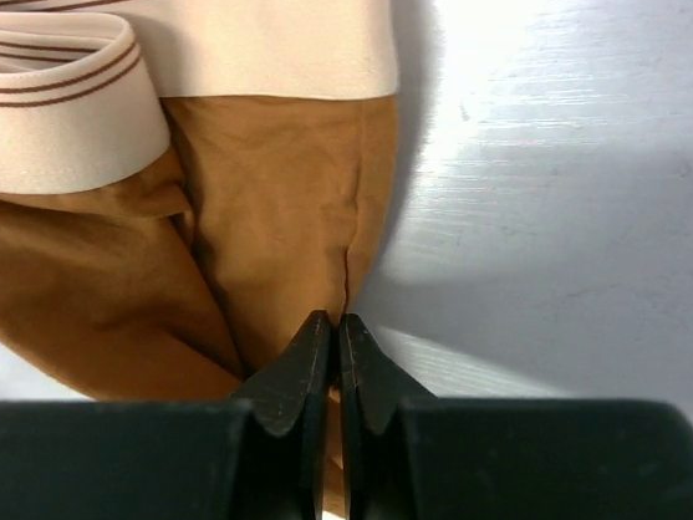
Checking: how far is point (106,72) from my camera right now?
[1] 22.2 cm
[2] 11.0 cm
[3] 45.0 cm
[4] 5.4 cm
2
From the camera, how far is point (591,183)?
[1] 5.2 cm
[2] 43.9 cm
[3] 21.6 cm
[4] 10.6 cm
4
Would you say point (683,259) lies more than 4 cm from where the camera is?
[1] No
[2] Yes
2
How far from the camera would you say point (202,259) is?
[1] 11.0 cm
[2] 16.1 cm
2
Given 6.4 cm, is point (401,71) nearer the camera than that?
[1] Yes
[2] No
2
